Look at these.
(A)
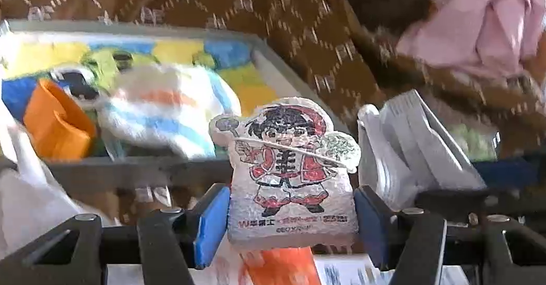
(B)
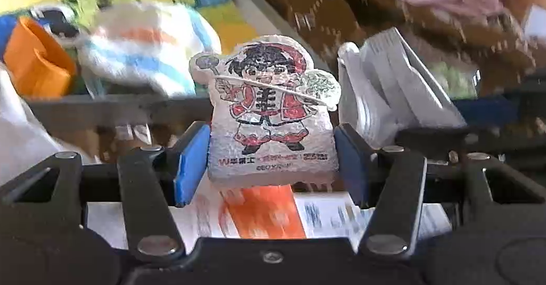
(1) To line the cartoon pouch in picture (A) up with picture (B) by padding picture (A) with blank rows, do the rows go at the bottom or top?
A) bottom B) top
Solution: A
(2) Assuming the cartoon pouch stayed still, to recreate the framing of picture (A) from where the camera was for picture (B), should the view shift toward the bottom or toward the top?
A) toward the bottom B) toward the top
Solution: B
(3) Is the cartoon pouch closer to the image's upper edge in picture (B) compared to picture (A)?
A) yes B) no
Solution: A
